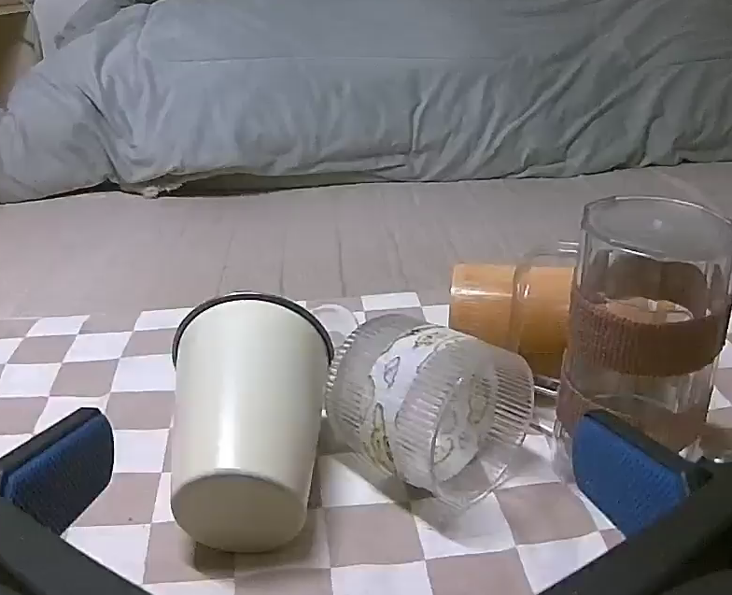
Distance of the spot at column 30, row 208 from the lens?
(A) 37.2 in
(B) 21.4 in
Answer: A
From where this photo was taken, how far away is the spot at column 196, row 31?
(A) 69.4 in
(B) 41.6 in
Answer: B
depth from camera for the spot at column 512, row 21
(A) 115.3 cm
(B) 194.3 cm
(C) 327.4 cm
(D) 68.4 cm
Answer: A
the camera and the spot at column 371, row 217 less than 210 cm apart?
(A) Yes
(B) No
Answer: A
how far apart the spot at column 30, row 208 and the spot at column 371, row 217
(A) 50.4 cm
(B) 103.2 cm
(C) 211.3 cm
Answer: A
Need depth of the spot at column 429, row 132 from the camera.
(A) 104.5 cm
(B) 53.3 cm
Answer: A
